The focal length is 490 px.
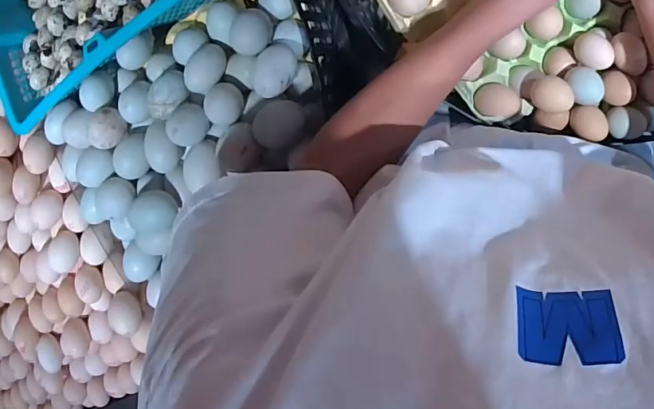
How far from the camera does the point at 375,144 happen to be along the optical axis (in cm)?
38.4

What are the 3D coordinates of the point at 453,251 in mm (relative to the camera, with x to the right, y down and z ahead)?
(67, 26, 255)

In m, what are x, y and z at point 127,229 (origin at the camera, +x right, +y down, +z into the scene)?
(-0.253, 0.035, 0.569)

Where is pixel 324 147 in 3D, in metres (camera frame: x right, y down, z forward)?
(-0.002, -0.044, 0.387)

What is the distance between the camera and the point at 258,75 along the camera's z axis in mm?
489

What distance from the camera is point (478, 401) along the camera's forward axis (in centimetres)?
18.1

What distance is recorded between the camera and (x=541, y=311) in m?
0.223

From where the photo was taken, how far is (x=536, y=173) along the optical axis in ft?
1.115

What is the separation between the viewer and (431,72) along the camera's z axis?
14.70 inches

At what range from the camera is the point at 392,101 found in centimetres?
37.5

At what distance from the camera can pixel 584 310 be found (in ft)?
0.709

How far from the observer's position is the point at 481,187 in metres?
0.295
